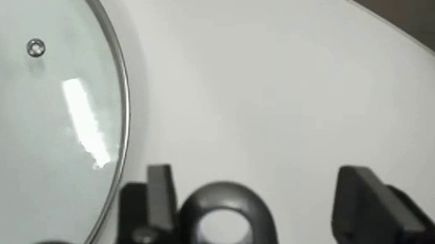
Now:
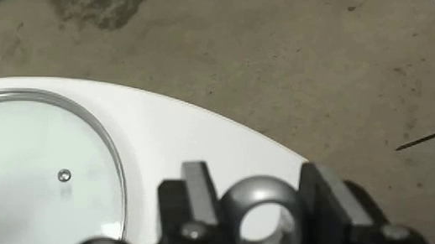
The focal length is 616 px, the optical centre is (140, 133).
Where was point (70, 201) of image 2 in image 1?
[44, 79]
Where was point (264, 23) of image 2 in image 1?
out of view
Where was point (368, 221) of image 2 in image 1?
on the gripper
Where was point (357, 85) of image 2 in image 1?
out of view
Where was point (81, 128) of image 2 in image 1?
out of view
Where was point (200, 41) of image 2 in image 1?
out of view
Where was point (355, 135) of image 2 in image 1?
out of view
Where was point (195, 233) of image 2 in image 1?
on the gripper
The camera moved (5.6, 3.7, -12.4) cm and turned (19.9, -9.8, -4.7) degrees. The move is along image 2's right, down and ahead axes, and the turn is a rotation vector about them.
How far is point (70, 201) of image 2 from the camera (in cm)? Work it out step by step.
In image 1: (44, 79)
Lens distortion: small
Corrected for the turn = (44, 79) rotated by (-19.9, 9.8, 4.7) degrees = (146, 293)
Shift in y = 293 - 201 = 92 px
Pixels from centre = 293 - 133 = 160 px
Depth = (focal length * move down - pixels from centre * move ahead) / shift = (616 * 3.7 - 160 * (-12.4)) / 92 = (2279.2 - (-1984)) / 92 = 4263.2 / 92 = 46.3 cm
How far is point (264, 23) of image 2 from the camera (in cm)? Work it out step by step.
In image 1: out of view, so can't triangulate
Estimated depth ~ 149.2 cm
